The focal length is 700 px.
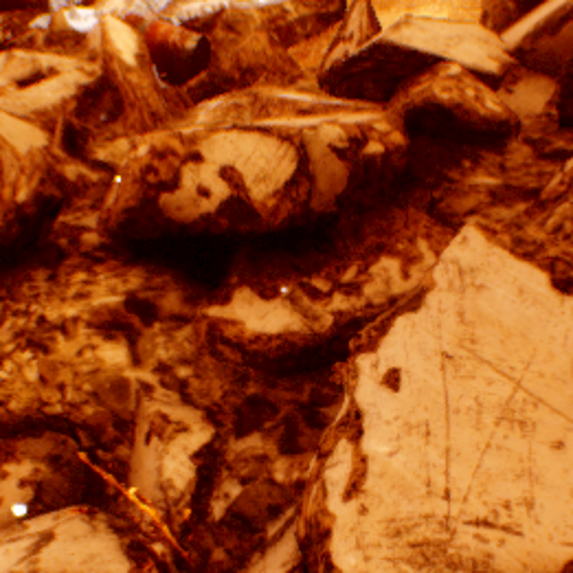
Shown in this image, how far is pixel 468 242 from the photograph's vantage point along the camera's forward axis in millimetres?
3107

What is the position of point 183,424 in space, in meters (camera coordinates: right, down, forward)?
(-0.51, 0.72, 3.51)

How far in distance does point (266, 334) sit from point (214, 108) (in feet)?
10.2

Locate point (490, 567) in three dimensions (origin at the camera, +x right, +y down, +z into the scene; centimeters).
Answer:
(74, 102, 237)

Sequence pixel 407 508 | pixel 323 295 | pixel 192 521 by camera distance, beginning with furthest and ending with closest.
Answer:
pixel 323 295 → pixel 192 521 → pixel 407 508

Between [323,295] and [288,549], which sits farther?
[323,295]

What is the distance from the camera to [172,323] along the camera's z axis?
416 centimetres

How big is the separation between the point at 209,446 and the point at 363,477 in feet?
3.41

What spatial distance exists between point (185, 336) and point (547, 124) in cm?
346

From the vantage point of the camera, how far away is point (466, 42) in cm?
655

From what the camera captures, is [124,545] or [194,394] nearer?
[124,545]

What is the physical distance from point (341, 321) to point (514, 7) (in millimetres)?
5639

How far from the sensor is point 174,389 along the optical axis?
3.88 meters

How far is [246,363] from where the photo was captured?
3.97 m

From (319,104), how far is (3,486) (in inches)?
136

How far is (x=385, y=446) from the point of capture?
2.78 metres

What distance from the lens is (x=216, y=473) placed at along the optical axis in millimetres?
3457

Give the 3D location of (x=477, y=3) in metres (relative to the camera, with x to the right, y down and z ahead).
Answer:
(2.57, -3.65, 9.83)

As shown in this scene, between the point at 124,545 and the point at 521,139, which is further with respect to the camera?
the point at 521,139

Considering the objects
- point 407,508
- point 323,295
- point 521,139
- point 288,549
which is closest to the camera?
point 407,508

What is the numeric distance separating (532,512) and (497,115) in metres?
3.66

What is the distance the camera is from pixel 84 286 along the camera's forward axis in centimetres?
421

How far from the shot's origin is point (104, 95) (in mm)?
7655
